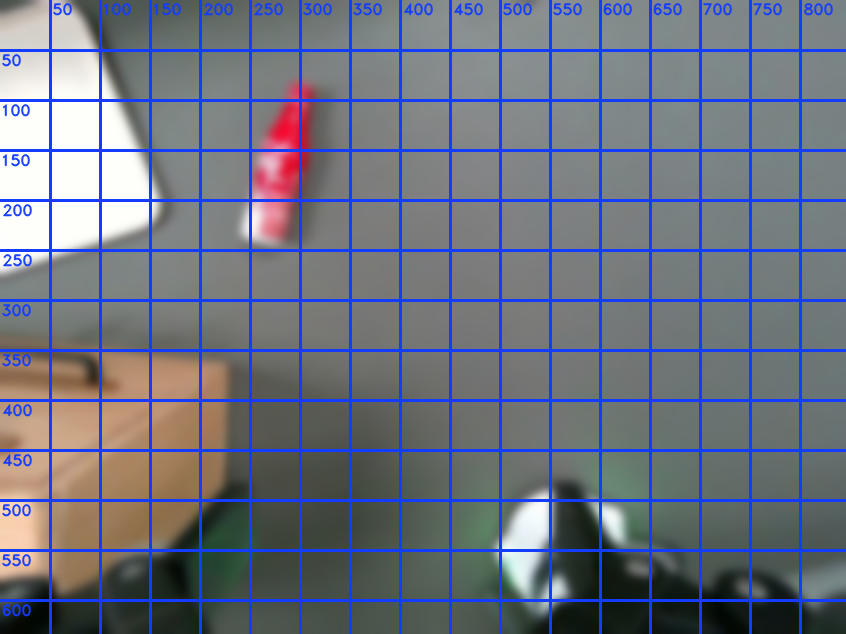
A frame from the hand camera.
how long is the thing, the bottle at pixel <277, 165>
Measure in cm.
18.8cm.
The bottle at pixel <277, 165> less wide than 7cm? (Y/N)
Y.
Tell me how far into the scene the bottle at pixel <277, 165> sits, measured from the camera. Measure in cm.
57.6cm.
